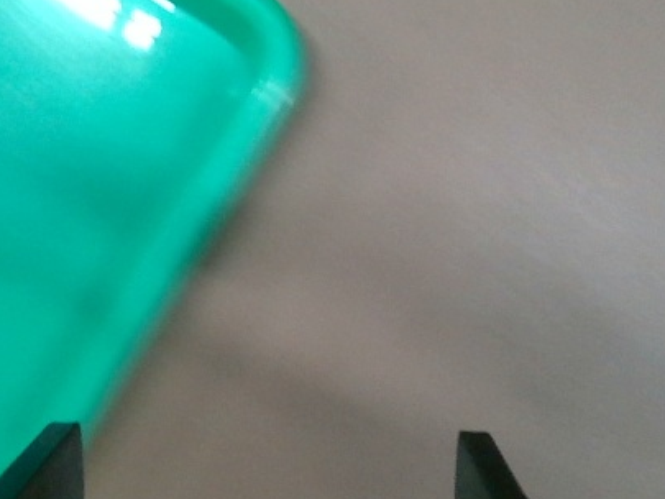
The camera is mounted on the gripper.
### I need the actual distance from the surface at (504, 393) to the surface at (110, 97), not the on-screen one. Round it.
21 centimeters

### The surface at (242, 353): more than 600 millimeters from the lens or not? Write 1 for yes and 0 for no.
0

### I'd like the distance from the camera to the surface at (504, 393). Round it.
29 centimeters

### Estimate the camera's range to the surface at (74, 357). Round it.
27 centimeters

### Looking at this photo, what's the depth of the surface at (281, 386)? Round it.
28 centimeters

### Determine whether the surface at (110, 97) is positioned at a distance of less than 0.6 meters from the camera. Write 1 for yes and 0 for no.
1

